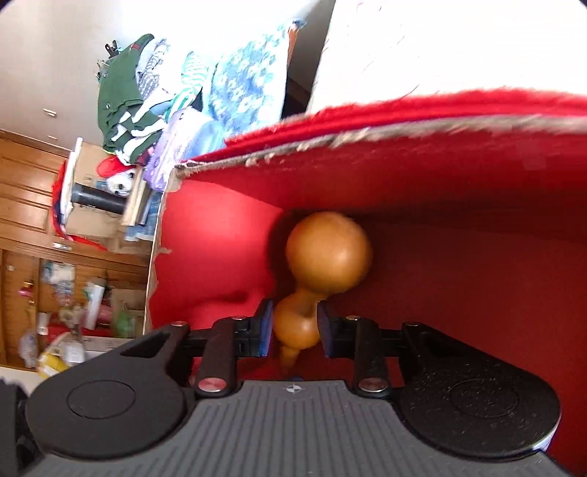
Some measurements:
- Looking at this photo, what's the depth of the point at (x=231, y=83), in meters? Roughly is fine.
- Depth: 0.42 meters.
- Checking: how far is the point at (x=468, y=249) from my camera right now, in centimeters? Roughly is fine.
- It's about 14 centimeters away.
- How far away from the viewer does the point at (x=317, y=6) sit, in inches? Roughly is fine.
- Around 16 inches.
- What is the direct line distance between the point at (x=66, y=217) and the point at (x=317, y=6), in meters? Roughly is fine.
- Roughly 1.09 meters.
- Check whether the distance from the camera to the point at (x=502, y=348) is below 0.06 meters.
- no
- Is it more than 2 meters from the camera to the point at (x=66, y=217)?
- no
